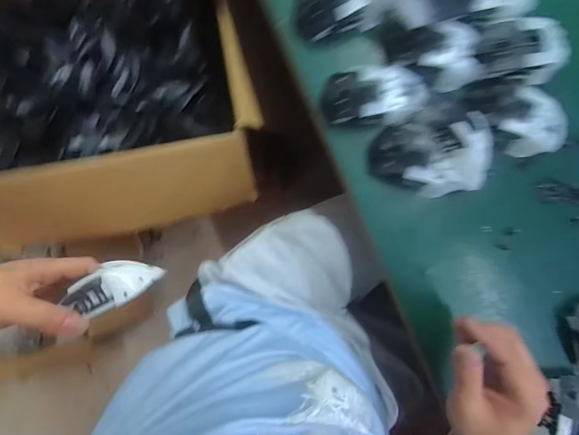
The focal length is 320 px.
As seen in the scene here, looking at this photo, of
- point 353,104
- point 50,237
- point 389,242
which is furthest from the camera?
point 50,237

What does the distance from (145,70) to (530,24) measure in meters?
0.610

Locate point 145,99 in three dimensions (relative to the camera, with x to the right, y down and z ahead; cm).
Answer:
(-27.3, -22.3, 60.7)

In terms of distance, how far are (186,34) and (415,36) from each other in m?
0.426

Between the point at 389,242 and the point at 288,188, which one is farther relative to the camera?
the point at 288,188

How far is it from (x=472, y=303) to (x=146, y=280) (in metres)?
0.414

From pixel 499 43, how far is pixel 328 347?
16.19 inches

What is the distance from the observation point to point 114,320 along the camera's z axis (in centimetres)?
104.4

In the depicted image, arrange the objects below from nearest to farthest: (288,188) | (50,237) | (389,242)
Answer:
1. (389,242)
2. (50,237)
3. (288,188)

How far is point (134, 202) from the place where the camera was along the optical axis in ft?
1.882

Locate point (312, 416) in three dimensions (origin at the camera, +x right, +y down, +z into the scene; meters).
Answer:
(0.019, 0.166, 0.267)

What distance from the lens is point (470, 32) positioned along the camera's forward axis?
0.368 metres

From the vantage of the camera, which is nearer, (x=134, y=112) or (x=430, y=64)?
(x=430, y=64)

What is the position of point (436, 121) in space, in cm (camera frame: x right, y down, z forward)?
(16.0, -10.5, 35.0)

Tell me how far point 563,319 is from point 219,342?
0.404m

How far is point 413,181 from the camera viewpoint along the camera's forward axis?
0.377 m

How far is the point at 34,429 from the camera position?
96.1 centimetres

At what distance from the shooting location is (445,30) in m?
0.359

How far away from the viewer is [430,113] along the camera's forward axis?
0.354 metres

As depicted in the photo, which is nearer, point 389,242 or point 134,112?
point 389,242

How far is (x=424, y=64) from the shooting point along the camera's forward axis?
366mm

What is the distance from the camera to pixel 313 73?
38.6 centimetres

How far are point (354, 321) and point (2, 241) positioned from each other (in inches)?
24.27
